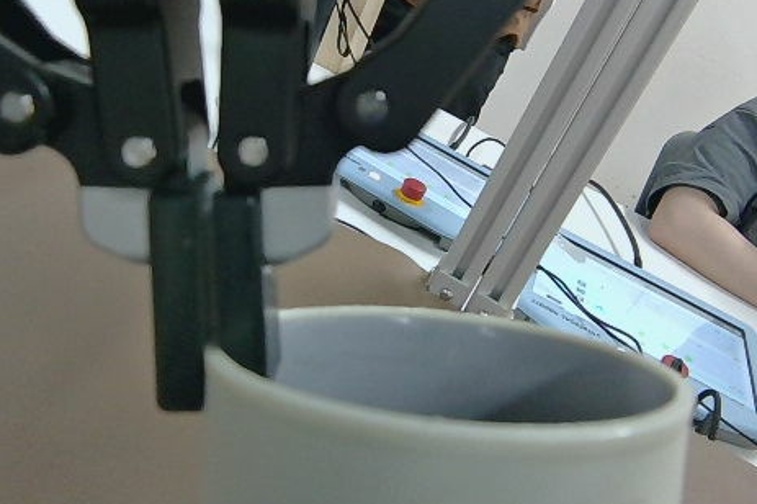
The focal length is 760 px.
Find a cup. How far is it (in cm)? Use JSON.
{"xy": [414, 437], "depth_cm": 9.1}
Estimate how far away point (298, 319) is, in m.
0.15
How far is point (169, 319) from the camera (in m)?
0.13
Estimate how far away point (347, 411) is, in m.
0.09
